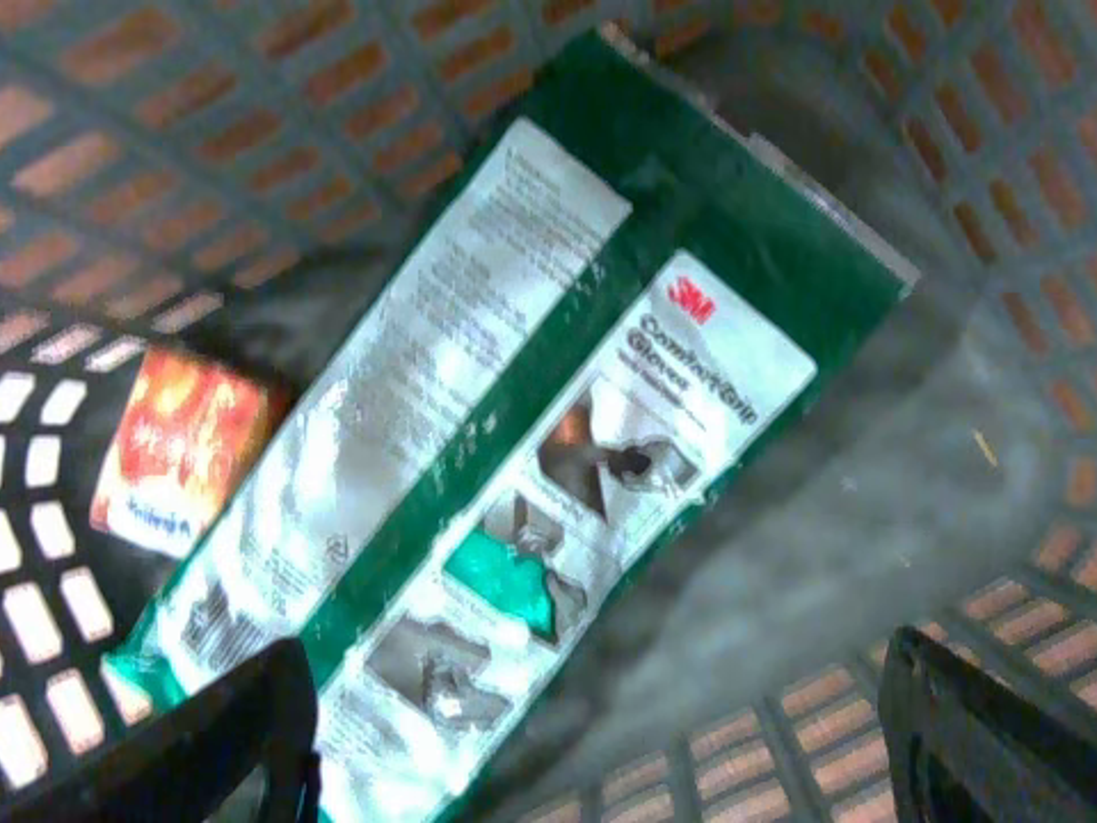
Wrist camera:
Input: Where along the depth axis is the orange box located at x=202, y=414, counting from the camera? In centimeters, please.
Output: Estimated at 27.4 cm.
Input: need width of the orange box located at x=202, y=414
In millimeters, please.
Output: About 52 mm across.
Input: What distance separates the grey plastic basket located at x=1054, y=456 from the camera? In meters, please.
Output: It's roughly 0.260 m from the lens.
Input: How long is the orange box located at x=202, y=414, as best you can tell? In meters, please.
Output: Maybe 0.074 m.
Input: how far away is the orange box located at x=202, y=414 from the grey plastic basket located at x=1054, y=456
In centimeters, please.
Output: 30.9 cm or so.
